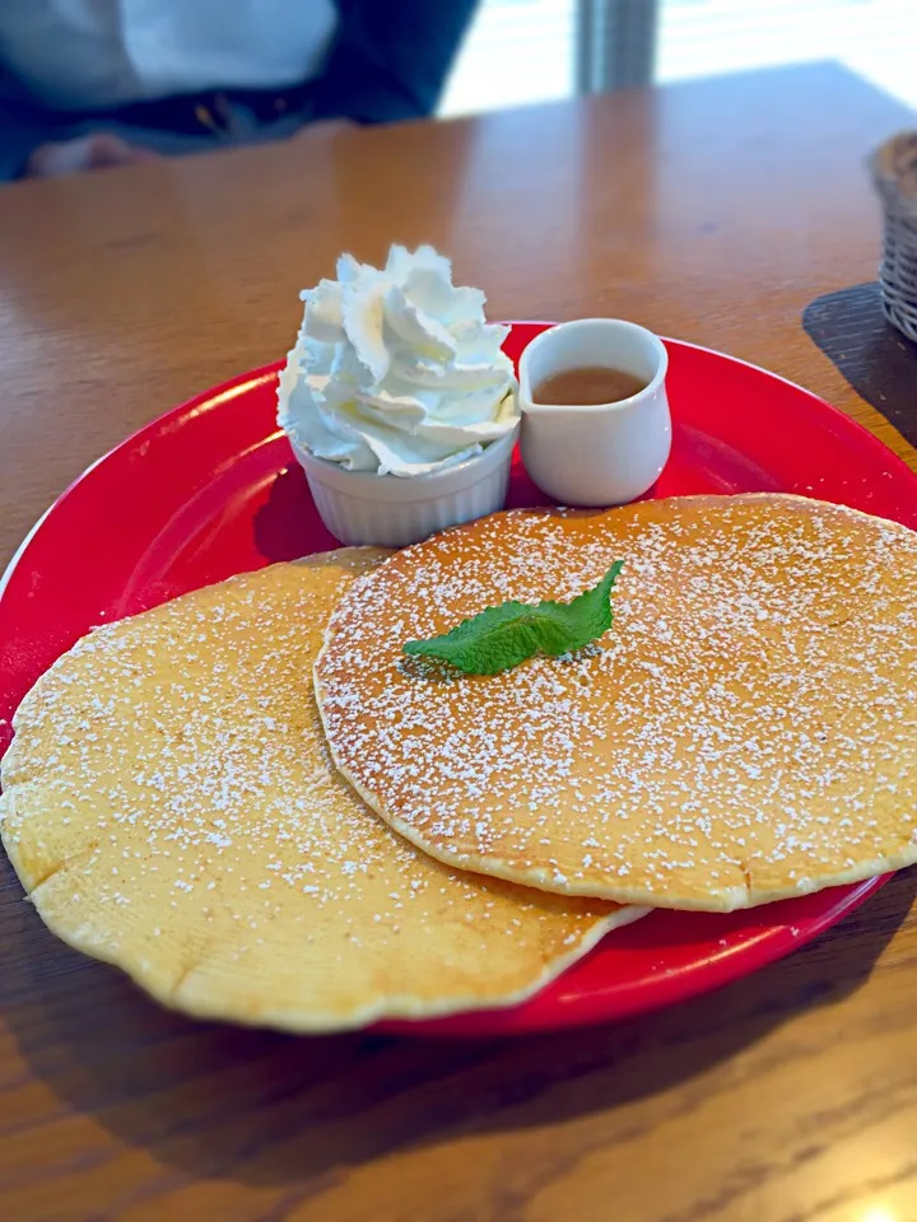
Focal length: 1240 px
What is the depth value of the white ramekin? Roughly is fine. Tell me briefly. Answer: About 339 mm.
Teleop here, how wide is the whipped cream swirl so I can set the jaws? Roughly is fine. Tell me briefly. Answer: Best guess: 63 mm.
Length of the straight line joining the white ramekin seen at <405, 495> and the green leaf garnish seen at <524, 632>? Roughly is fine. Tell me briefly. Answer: approx 60 mm
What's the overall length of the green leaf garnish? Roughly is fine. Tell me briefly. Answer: About 51 mm, I think.
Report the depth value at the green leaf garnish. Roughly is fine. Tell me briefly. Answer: 302 mm.
